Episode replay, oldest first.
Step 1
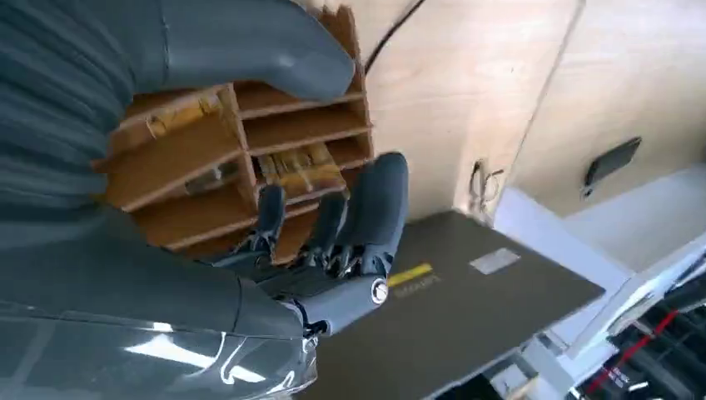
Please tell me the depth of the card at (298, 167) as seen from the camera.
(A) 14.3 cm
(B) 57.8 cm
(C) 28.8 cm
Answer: C
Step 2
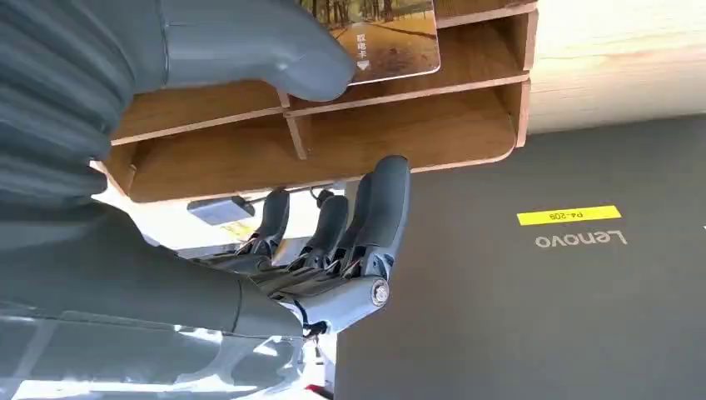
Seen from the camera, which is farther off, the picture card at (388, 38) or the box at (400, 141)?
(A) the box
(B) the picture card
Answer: A
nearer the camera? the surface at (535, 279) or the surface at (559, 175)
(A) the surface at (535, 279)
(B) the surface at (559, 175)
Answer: A
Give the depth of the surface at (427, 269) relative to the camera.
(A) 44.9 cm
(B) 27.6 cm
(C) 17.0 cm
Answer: B
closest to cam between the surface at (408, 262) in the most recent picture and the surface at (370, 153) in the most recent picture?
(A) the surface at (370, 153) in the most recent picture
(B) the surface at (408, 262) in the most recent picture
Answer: A
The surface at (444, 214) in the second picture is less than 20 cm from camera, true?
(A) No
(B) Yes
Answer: A
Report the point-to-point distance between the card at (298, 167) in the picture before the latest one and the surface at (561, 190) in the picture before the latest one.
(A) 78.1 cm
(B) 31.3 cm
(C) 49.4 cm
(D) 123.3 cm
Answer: A
